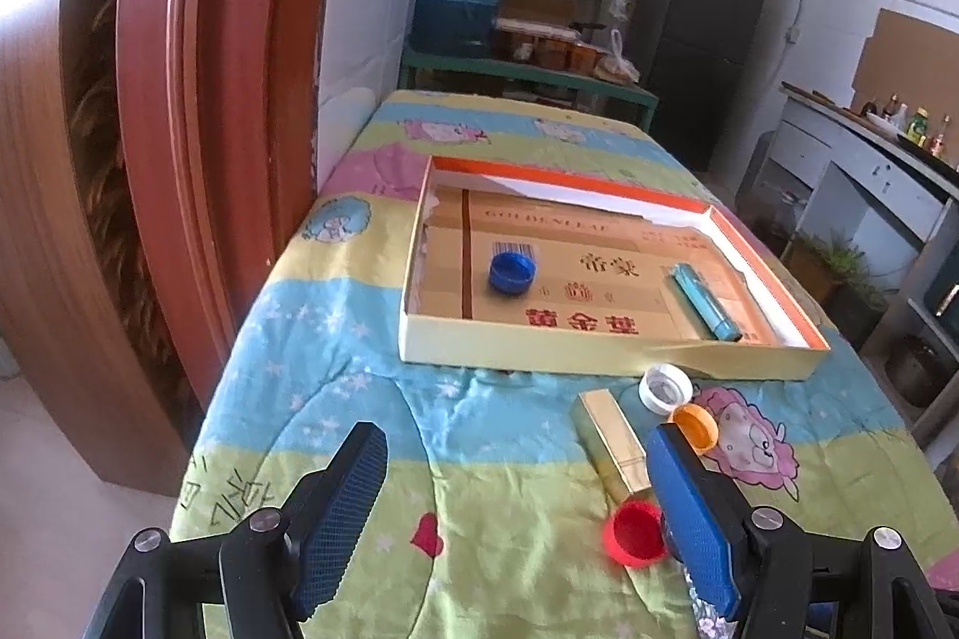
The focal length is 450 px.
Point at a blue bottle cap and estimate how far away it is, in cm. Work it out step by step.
Position in the image: (510, 274)
Edge pixels: (490, 268), (532, 278)
Apparent span = sqrt((532 - 490)^2 + (278 - 268)^2) = 43 px
Actual span ≈ 3.0 cm
Distance from the camera = focal length * actual span / apparent span = 450 * 3.0 / 43 = 31.4 cm
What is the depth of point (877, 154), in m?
0.999
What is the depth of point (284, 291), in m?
0.255
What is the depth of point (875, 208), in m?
1.288
